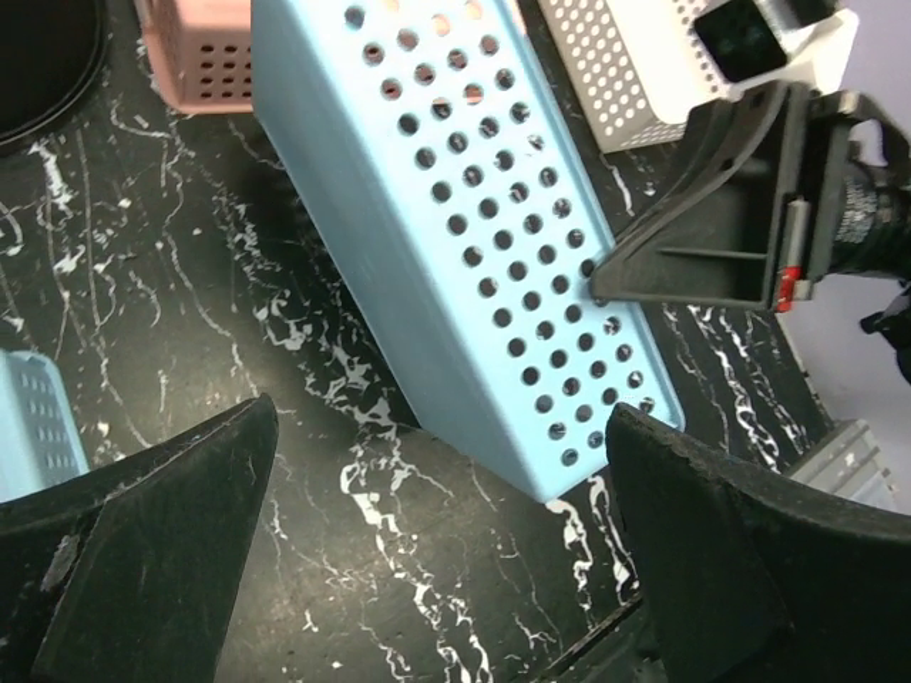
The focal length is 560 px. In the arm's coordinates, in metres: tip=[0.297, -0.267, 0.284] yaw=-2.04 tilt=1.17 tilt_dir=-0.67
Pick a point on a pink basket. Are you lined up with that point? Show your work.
Pink basket: pixel (197, 39)
Spot straight below the gripper: (275, 461)
Error right in the picture: about -0.082 m
Error up in the picture: about 0.260 m
Picture right, in the arm's axes = (cos(yaw), sin(yaw)) = (cos(-2.04), sin(-2.04)) = (-0.452, -0.892)
Picture up, in the arm's axes = (-sin(yaw), cos(yaw)) = (0.892, -0.452)
Move = error right * picture right + error up * picture up = -0.082 * (-0.452, -0.892) + 0.260 * (0.892, -0.452) = (0.269, -0.044) m
New position = tip + move = (0.297, -0.267) + (0.269, -0.044) = (0.566, -0.311) m
Length of the move = sqrt(0.269^2 + (-0.044)^2) = 0.273 m
Lined up (within 0.02 m)? 0.273 >= 0.02, so no
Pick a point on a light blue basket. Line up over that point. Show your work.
Light blue basket: pixel (409, 114)
Spot straight below the gripper: (275, 461)
Error right in the picture: about 0.006 m
Error up in the picture: about 0.124 m
Picture right, in the arm's axes = (cos(yaw), sin(yaw)) = (cos(-2.04), sin(-2.04)) = (-0.452, -0.892)
Picture up, in the arm's axes = (-sin(yaw), cos(yaw)) = (0.892, -0.452)
Move = error right * picture right + error up * picture up = 0.006 * (-0.452, -0.892) + 0.124 * (0.892, -0.452) = (0.108, -0.061) m
New position = tip + move = (0.297, -0.267) + (0.108, -0.061) = (0.405, -0.328) m
Length of the move = sqrt(0.108^2 + (-0.061)^2) = 0.124 m
Lined up to begin with (within 0.02 m)? 0.124 >= 0.02, so no
